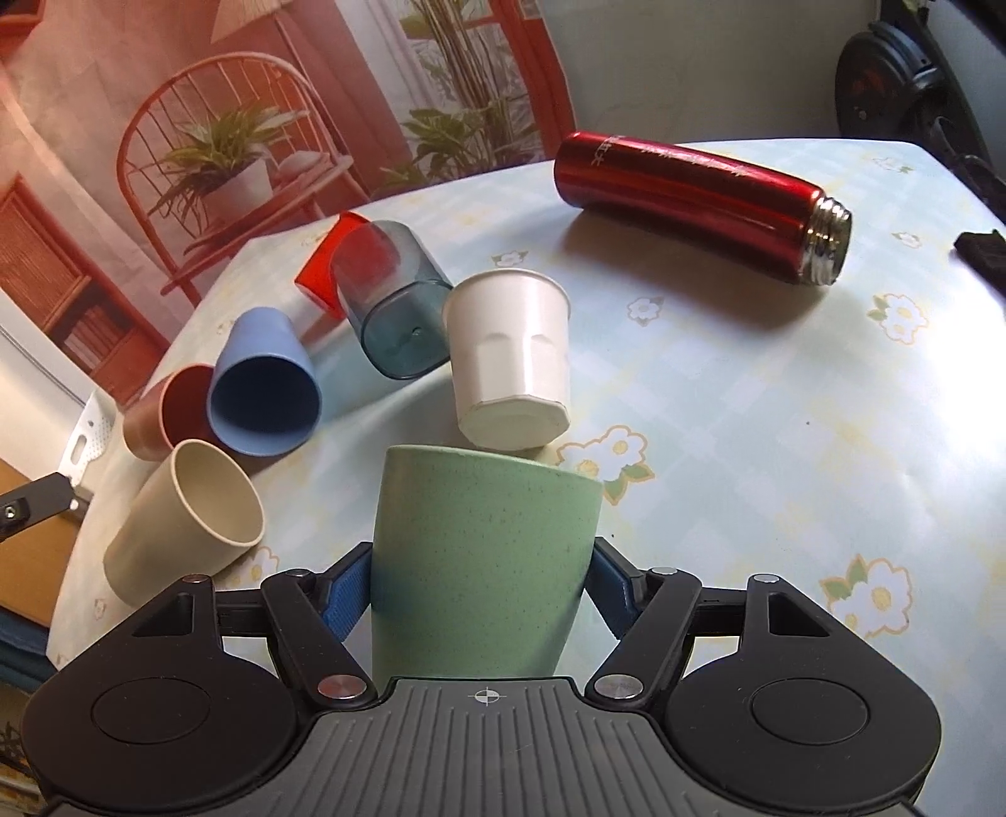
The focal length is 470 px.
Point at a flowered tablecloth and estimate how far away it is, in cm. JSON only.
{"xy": [785, 440], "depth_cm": 17.9}
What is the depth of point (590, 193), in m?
0.283
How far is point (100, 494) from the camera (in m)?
0.353
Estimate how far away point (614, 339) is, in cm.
24.4
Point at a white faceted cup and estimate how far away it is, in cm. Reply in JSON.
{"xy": [511, 358], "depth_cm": 19.0}
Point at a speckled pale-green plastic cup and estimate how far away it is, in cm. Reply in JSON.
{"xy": [480, 553], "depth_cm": 10.4}
